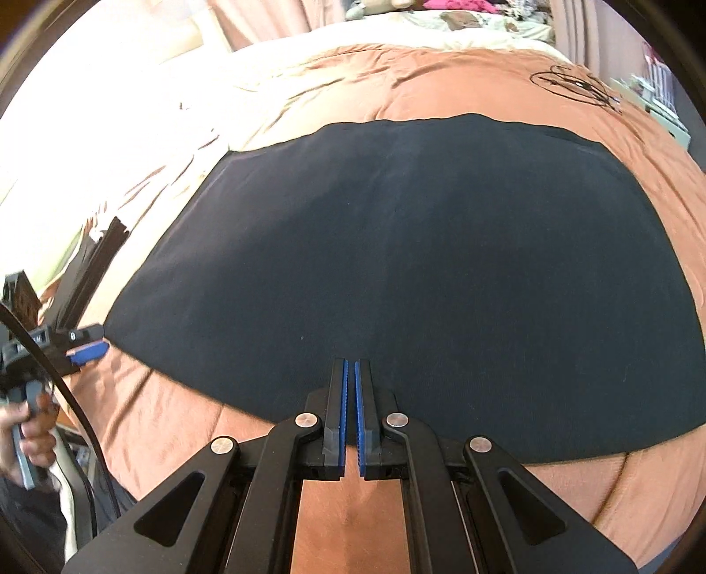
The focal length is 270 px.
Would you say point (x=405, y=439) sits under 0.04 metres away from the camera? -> no
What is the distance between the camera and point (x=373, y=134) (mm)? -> 340 millimetres
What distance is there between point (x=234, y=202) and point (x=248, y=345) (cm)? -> 22.2 centimetres
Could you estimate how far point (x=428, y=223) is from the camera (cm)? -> 22.1 centimetres
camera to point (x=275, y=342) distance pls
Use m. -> 0.191 metres
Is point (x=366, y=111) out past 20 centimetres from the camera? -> yes
